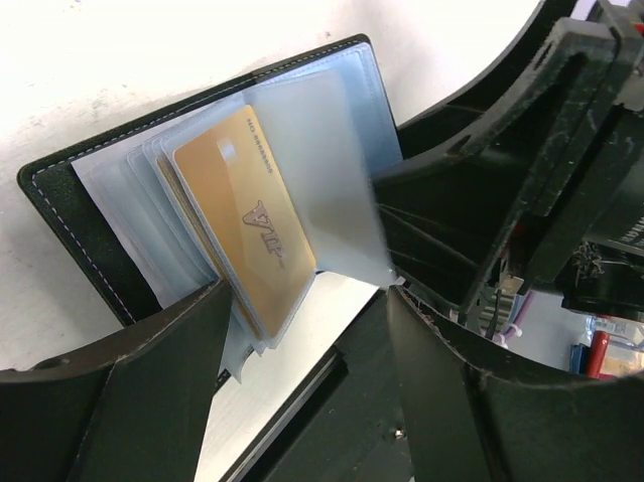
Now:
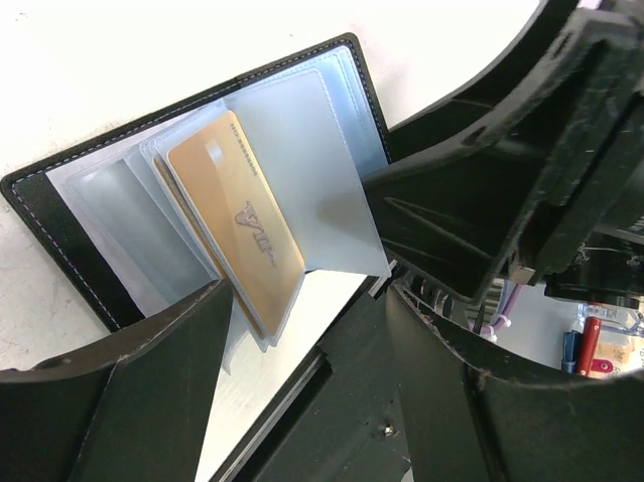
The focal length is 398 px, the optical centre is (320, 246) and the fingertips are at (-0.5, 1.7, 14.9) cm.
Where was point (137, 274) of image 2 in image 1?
[157, 272]
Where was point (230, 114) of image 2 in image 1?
[247, 108]
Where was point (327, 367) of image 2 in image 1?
[343, 367]
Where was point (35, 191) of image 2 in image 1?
[57, 183]
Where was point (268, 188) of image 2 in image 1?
[283, 186]
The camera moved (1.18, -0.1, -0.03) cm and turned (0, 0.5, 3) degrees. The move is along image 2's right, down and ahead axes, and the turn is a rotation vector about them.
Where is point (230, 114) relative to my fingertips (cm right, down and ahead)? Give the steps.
In image 1: (247, 108)
Lens distortion: small
Without the rotation = (247, 108) rotated by (0, -0.5, -3) degrees = (236, 112)
Parallax in x = 236 - 230 = 6 px, too small to triangulate
Depth by eye: about 15.6 cm
Right of the camera = (x - centre x) * depth / focal length = (230 - 320) * 15.6 / 398 = -3.5 cm
Down from the camera = (y - centre y) * depth / focal length = (114 - 246) * 15.6 / 398 = -5.2 cm
Offset = (right, down, depth) - fingertips = (-3.5, -5.2, 15.6) - (-0.5, 1.7, 14.9) = (-3.0, -6.9, 0.7) cm
Would closing now pinch that exact spot? no
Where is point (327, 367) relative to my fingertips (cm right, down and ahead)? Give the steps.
In image 1: (343, 367)
Lens distortion: small
Without the rotation = (343, 367) rotated by (0, -0.5, -3) degrees = (346, 366)
Parallax in x = 346 - 327 = 19 px
Pixels from centre = 346 - 320 = 26 px
Depth = (focal length * move right - pixels from centre * move ahead) / parallax = (398 * 1.18 - 26 * (-0.03)) / 19 = (469.64 - (-0.78)) / 19 = 470.42 / 19 = 24.8 cm
Right of the camera = (x - centre x) * depth / focal length = (327 - 320) * 24.8 / 398 = 0.4 cm
Down from the camera = (y - centre y) * depth / focal length = (367 - 246) * 24.8 / 398 = 7.5 cm
Offset = (right, down, depth) - fingertips = (0.4, 7.5, 24.8) - (-0.5, 1.7, 14.9) = (0.9, 5.8, 9.9) cm
Would closing now pinch that exact spot? no
